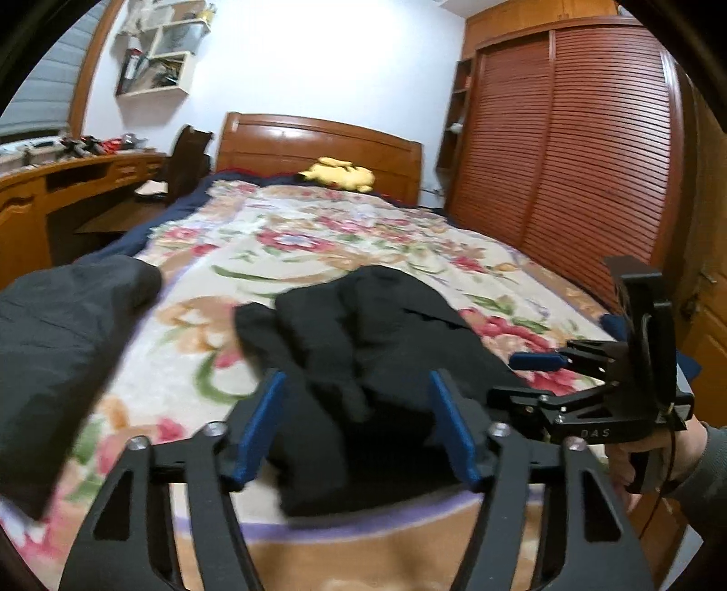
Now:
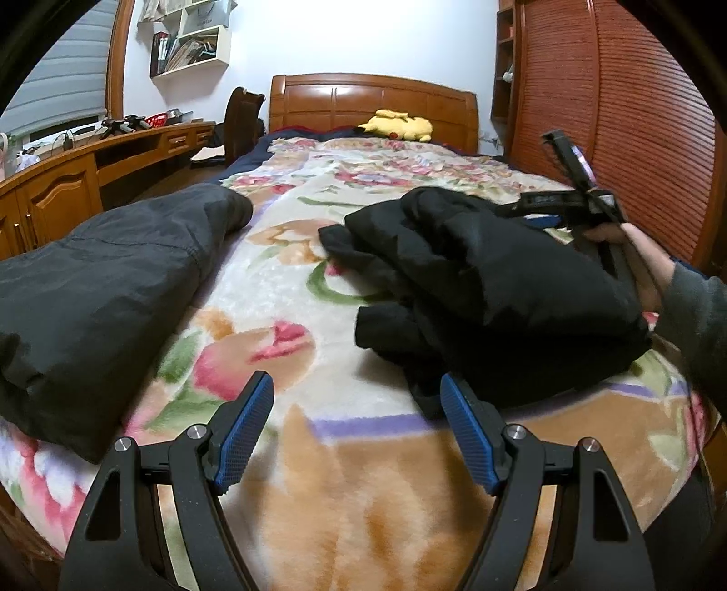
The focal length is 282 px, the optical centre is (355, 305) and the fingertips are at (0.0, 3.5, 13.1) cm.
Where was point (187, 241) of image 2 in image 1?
[93, 331]
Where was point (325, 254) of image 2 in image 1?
[221, 342]
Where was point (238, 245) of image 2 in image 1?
[145, 323]
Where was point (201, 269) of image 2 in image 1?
[105, 358]
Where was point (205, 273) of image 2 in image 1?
[110, 360]
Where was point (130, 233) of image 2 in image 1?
[52, 308]
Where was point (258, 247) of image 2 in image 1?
[162, 328]
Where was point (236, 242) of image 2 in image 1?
[144, 320]
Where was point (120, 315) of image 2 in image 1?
[37, 407]
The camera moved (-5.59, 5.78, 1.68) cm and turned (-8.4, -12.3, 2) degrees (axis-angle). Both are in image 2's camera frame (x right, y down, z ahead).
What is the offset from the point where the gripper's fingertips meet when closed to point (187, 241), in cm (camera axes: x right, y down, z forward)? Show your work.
Same point in image 1: (93, 331)
Lens distortion: too large to triangulate
Depth ≈ 20.8 cm
Right of the camera ≈ -14.6 cm
Down from the camera ≈ -5.6 cm
From the fingertips = (right, down, depth) - fingertips = (-14.6, -5.6, 20.8) - (0.0, 3.5, 13.1) = (-14.6, -9.1, 7.7) cm
Would closing now pinch that exact spot? no
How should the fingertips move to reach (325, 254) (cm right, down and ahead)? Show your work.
Same point in image 1: (221, 342)
Lens distortion: too large to triangulate
Depth ≈ 30.2 cm
Right of the camera ≈ -3.3 cm
Down from the camera ≈ -5.6 cm
From the fingertips = (right, down, depth) - fingertips = (-3.3, -5.6, 30.2) - (0.0, 3.5, 13.1) = (-3.3, -9.1, 17.1) cm
Would closing now pinch that exact spot? no
